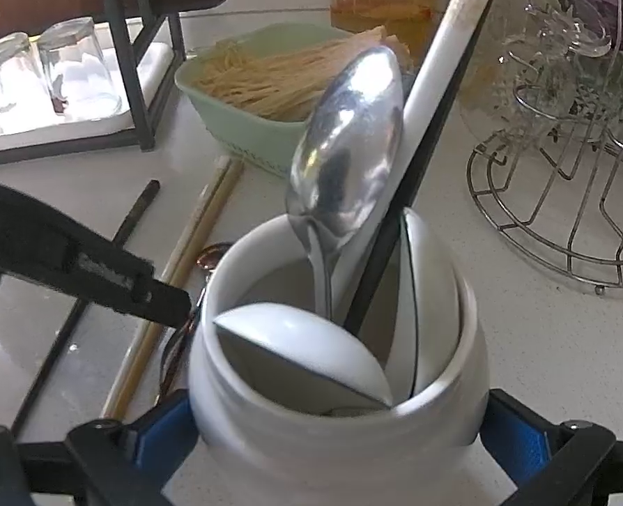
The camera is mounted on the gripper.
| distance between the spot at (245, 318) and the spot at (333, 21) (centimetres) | 35.6 |
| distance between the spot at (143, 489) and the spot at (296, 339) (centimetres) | 4.4 |
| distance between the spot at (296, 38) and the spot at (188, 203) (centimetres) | 16.3 |
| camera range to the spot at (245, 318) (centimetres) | 10.6 |
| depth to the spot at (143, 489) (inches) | 2.7 |
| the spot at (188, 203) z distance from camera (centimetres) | 34.1 |
